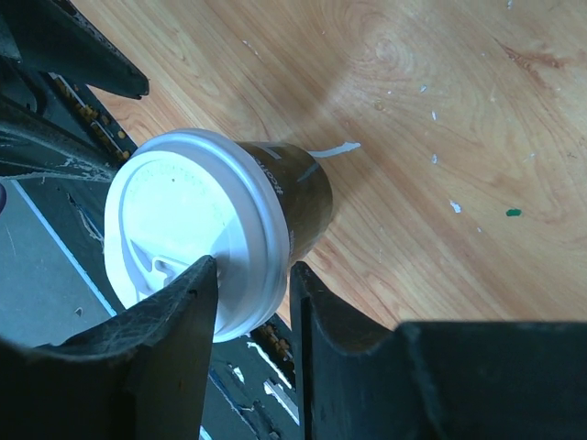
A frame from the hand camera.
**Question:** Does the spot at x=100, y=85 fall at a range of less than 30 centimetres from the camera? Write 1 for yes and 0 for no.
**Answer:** 1

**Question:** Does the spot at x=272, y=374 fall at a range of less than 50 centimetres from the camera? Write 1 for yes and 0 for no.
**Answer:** 1

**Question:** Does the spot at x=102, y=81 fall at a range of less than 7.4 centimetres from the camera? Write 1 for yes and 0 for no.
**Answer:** 0

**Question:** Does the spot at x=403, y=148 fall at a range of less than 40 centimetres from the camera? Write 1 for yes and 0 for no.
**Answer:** 1

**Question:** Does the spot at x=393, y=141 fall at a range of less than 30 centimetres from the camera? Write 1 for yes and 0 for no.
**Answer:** 1

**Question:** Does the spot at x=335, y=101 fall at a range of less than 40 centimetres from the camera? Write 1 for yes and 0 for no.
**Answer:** 1

